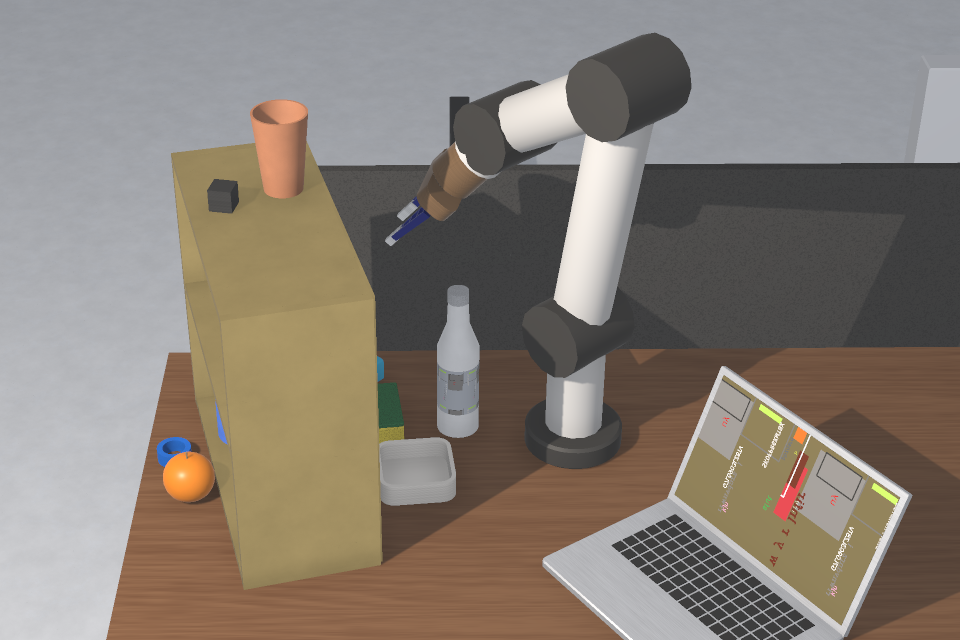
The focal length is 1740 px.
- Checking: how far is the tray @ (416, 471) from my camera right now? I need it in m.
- 2.42 m
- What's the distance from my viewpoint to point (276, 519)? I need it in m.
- 2.17 m
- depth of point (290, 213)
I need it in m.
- 2.20 m
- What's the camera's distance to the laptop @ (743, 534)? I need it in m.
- 2.26 m
